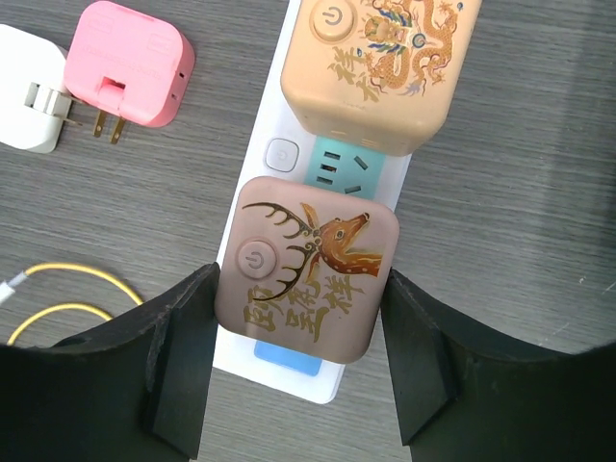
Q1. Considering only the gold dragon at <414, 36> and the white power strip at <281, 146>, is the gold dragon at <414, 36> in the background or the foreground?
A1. The foreground

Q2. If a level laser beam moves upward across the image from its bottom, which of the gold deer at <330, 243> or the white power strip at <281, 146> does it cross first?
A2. The gold deer

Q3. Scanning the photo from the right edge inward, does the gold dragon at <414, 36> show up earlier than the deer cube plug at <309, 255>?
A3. Yes

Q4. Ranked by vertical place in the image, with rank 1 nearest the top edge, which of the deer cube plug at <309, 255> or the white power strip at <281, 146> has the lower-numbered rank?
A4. The white power strip

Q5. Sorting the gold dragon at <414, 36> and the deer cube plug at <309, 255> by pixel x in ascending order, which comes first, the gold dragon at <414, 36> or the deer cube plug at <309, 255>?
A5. The deer cube plug

